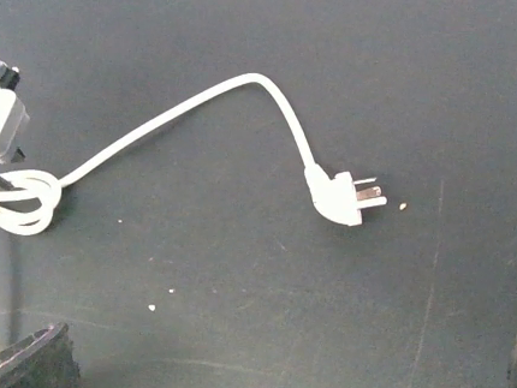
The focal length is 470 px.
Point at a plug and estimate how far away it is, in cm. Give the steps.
Pixel: (339, 202)
Edges: (309, 189), (379, 206)
Span in pixels = √((379 − 309)² + (206 − 189)²) = 72 px
True span ≈ 4.7 cm
Distance from the camera = focal length × true span ÷ span in pixels = 470 × 4.7 ÷ 72 = 30.7 cm
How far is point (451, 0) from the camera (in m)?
0.38
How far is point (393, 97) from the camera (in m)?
0.35
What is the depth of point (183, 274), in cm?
33.4
